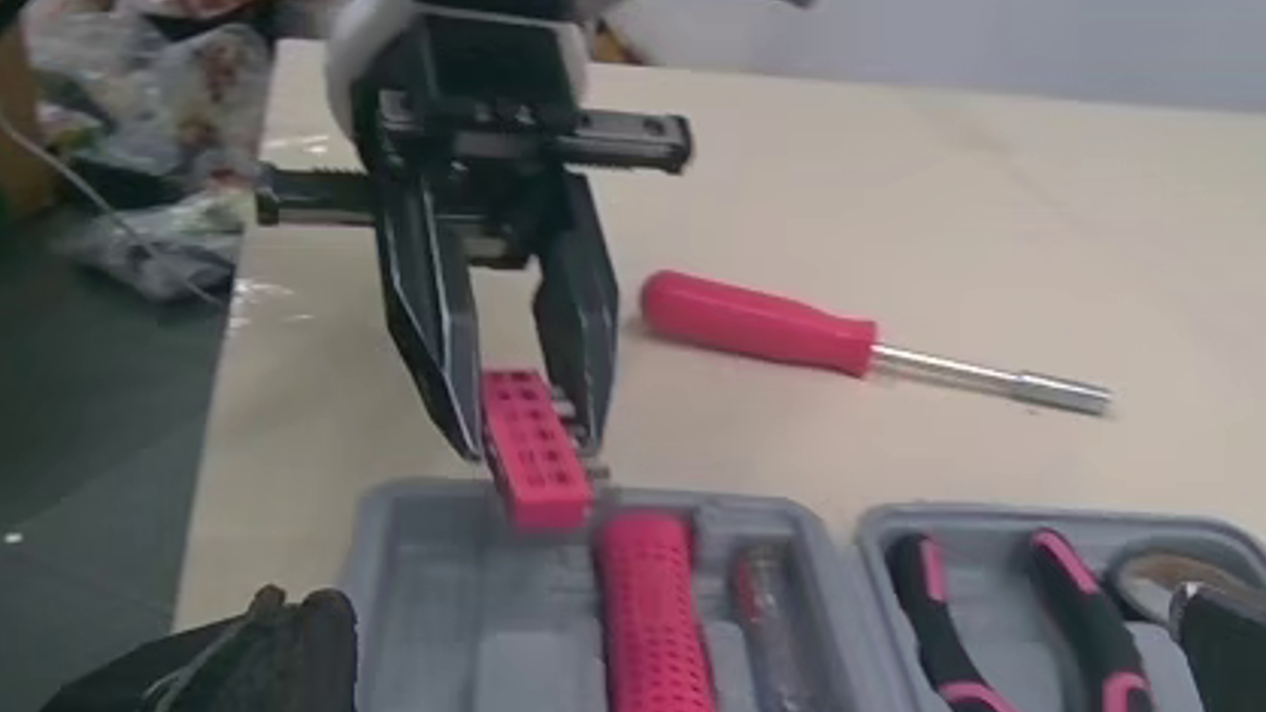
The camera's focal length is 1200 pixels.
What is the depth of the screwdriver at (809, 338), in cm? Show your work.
Actual size ~ 16.7 cm
Edge pixels: (643, 297), (1102, 412)
Size in pixels = sqrt((1102 - 643)**2 + (412 - 297)**2) = 473 px
Distance from the camera = focal length * actual size / size in pixels = 1200 * 16.7 / 473 = 42.4 cm
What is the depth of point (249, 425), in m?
0.348
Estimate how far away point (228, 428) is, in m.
0.345
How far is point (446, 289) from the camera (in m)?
0.261
